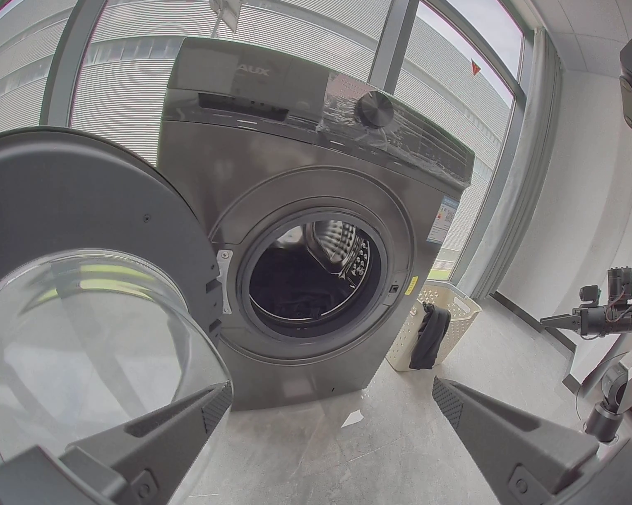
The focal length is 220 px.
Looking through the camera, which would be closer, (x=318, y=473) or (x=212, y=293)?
(x=212, y=293)

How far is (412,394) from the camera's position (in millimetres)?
703

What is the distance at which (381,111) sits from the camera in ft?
0.961

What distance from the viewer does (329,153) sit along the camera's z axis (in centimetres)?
31.4

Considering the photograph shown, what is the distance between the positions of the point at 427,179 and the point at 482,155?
1.733 metres

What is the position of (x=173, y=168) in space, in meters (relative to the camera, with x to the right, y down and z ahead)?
(-0.195, -0.119, 0.258)

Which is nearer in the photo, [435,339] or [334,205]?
[334,205]

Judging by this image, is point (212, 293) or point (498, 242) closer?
point (212, 293)

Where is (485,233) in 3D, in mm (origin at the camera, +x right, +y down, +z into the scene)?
(1466, -202, 1559)

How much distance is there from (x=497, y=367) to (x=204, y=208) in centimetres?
157.2

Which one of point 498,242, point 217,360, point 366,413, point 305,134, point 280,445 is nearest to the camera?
point 217,360

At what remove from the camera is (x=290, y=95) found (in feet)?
0.846

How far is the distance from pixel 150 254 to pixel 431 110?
1.632 meters

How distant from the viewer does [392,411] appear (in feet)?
2.037

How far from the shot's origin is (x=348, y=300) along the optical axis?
56.2cm

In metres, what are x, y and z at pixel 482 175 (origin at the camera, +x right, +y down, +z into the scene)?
(1.452, -0.727, 1.550)

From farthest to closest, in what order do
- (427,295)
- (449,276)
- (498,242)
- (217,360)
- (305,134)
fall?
(449,276) → (498,242) → (427,295) → (305,134) → (217,360)

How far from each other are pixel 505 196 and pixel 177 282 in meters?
2.133

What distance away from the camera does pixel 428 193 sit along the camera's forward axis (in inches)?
15.81

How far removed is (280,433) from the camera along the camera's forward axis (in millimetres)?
497

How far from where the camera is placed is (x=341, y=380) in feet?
1.968

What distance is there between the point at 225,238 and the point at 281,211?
9.8cm

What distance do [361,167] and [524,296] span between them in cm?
250.8
